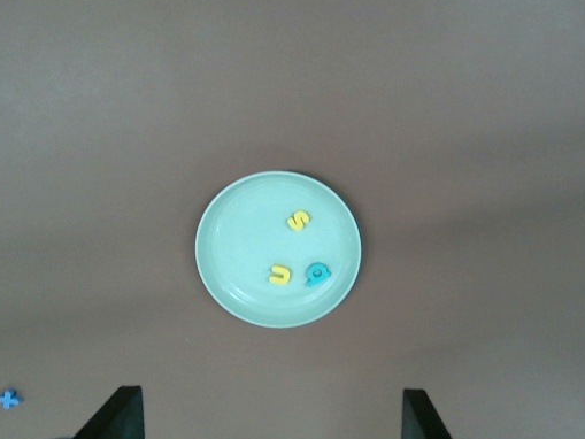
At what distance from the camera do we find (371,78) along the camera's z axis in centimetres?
49.5

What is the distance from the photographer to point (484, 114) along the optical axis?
504mm

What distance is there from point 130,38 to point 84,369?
0.434m

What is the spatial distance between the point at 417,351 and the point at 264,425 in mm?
246

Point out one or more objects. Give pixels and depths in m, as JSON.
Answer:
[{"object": "green plate", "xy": [247, 236], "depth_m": 0.549}]

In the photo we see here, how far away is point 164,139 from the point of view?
0.519 meters

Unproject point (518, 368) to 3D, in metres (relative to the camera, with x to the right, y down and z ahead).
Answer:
(0.316, 0.208, 0.598)

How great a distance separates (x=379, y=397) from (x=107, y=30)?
0.571 m

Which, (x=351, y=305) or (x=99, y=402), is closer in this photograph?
(x=351, y=305)

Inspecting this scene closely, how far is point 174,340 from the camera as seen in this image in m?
0.595

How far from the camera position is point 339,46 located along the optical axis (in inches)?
19.17

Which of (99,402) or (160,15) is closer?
(160,15)

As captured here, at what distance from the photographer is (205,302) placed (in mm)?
578

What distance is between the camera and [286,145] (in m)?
0.519

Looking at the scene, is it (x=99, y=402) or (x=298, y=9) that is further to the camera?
(x=99, y=402)

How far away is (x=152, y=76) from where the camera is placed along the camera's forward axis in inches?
19.67

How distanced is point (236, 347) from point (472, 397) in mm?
343

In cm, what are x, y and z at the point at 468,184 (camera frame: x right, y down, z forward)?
(21.1, -4.2, 52.7)
